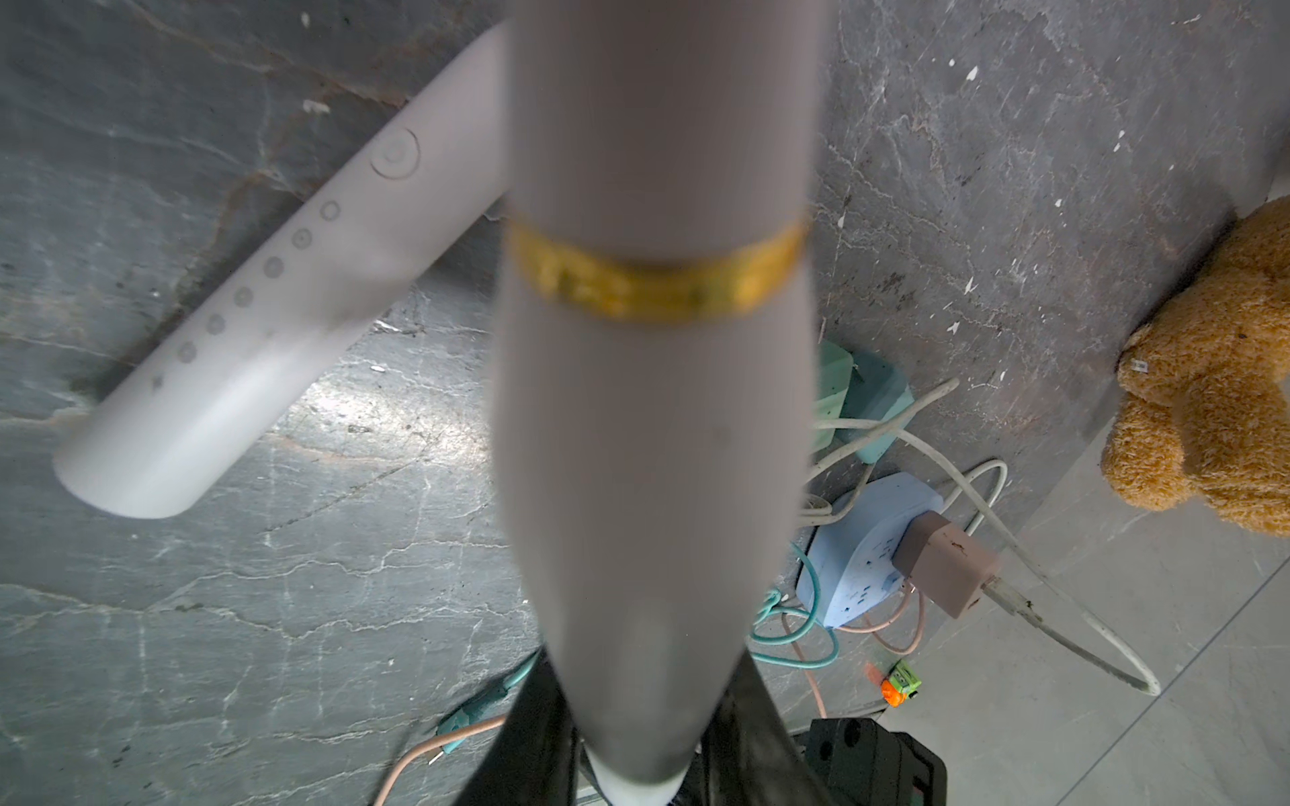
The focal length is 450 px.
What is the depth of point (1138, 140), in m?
0.281
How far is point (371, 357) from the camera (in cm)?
12.4
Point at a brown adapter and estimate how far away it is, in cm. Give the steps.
Pixel: (942, 561)
Edges: (922, 591), (965, 532)
Apparent span = sqrt((965 - 922)^2 + (591 - 532)^2) = 73 px
Actual span: about 4.3 cm
Depth = focal length * actual span / apparent span = 450 * 4.3 / 73 = 26.5 cm
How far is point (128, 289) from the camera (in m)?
0.095
